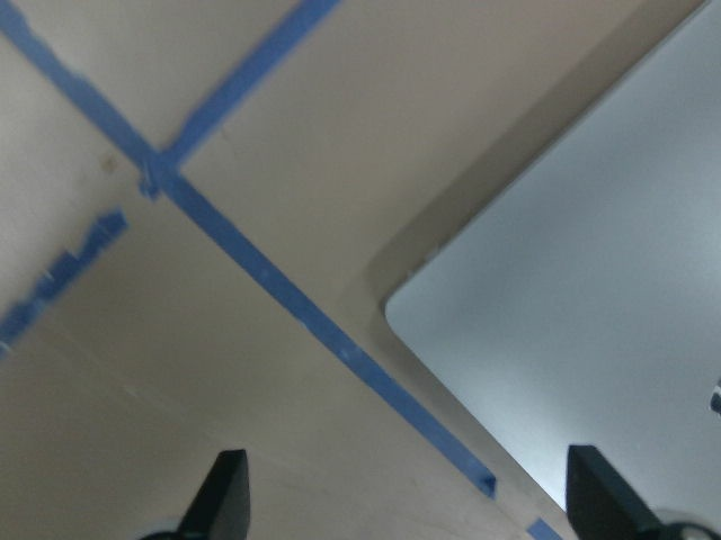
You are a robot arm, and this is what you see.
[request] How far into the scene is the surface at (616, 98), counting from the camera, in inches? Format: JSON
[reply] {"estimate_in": 9.6}
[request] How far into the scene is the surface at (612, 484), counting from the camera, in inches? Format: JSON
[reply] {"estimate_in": 4.8}
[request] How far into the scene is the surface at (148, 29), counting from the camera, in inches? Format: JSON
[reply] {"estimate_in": 8.6}
